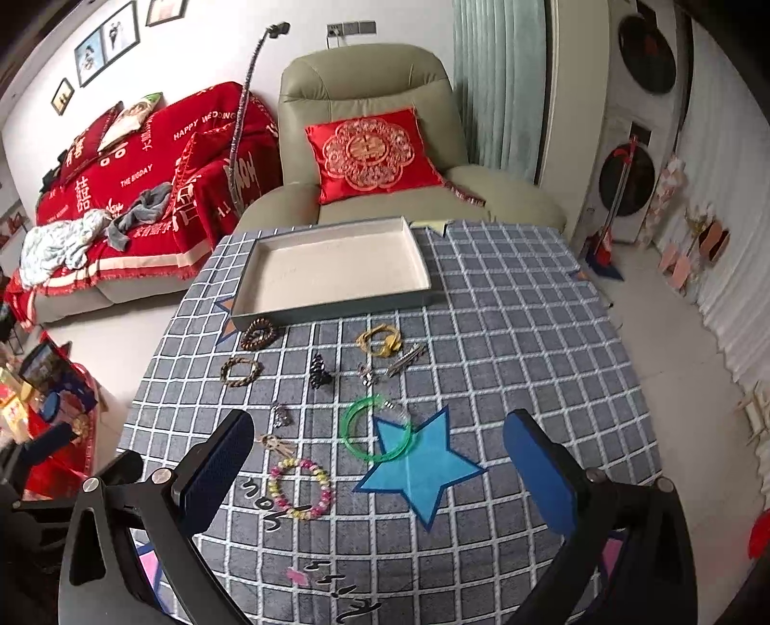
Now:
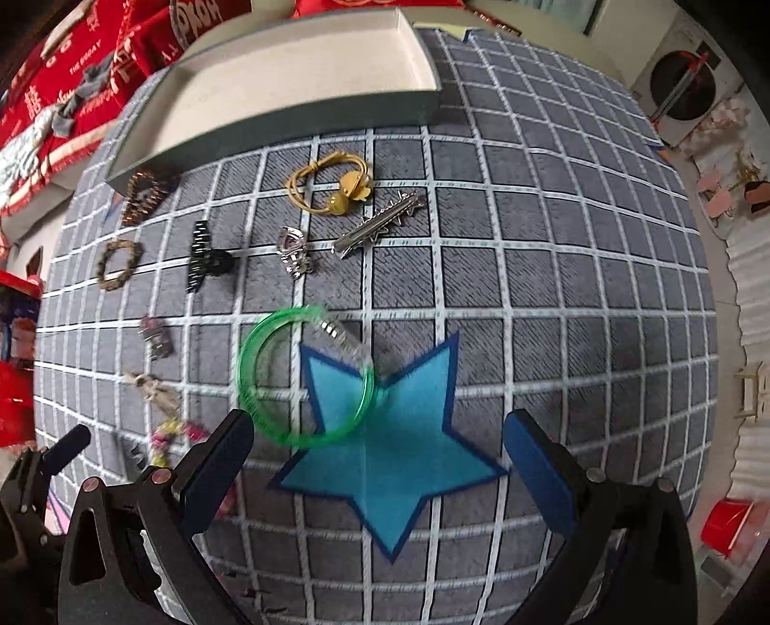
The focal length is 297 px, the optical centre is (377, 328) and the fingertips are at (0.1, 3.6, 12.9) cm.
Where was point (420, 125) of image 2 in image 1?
[421, 306]
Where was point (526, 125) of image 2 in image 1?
[479, 295]
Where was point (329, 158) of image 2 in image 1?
[377, 328]
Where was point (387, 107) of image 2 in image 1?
[404, 297]
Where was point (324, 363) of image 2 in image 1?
[384, 423]
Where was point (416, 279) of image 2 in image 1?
[425, 384]
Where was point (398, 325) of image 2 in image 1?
[419, 404]
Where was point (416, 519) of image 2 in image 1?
[440, 500]
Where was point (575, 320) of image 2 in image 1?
[510, 391]
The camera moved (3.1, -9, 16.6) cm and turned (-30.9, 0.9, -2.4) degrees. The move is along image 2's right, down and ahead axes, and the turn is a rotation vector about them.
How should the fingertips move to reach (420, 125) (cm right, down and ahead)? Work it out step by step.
Match in image 1: (421, 306)
Lens distortion: too large to triangulate
Depth ≈ 17.9 cm
Right of the camera ≈ 3.2 cm
Down from the camera ≈ -14.9 cm
Offset = (right, down, depth) - fingertips = (3.2, -14.9, 17.9) - (0.1, 3.6, 12.9) = (3.1, -18.5, 5.0) cm
Between the fingers? no
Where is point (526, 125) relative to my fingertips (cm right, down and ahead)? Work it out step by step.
Match in image 1: (479, 295)
Lens distortion: too large to triangulate
Depth ≈ 18.0 cm
Right of the camera ≈ 12.4 cm
Down from the camera ≈ -16.8 cm
Offset = (right, down, depth) - fingertips = (12.4, -16.8, 18.0) - (0.1, 3.6, 12.9) = (12.3, -20.4, 5.1) cm
Between the fingers? no
